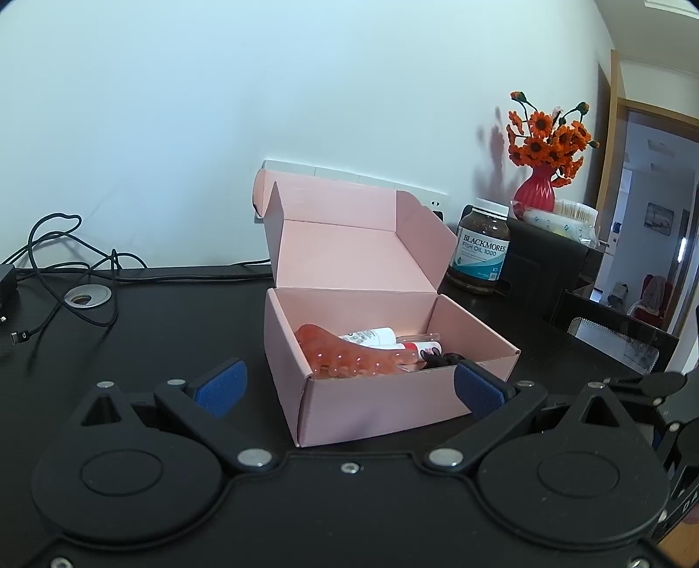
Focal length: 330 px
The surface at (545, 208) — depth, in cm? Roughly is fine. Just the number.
66
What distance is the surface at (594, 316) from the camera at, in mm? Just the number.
472
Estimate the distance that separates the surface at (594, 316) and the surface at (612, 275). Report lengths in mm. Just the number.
4526
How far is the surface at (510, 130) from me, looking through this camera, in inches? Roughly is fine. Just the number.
27
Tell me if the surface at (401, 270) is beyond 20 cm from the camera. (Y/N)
Y
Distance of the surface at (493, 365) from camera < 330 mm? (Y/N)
Y
